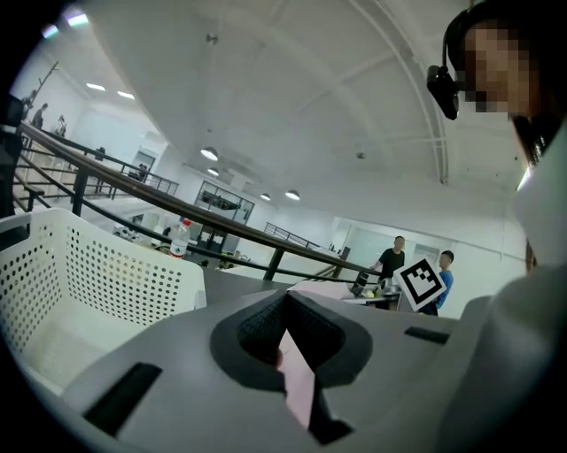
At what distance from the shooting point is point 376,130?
7.212 feet

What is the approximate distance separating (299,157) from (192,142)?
4.69 m

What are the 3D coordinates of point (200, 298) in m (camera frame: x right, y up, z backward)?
(-0.121, -0.106, -0.160)

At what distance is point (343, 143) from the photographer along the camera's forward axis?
2987mm

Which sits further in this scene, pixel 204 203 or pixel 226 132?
pixel 204 203

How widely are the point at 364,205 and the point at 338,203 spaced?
90.9 centimetres

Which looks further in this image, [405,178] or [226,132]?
[226,132]

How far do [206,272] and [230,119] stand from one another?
4.49 m

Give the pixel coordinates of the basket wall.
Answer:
(89, 284)

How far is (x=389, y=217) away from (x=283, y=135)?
3.70 metres

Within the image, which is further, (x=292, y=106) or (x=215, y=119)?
(x=215, y=119)

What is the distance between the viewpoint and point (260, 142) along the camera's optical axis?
4.04m

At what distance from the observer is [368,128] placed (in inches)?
88.42

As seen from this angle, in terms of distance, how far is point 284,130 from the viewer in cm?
326.9

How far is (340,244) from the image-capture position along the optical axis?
5.38 metres

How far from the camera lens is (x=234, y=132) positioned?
3.77 metres

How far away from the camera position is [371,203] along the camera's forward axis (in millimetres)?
3542

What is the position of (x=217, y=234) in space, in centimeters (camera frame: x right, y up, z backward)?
(-433.1, -58.2, -806.5)
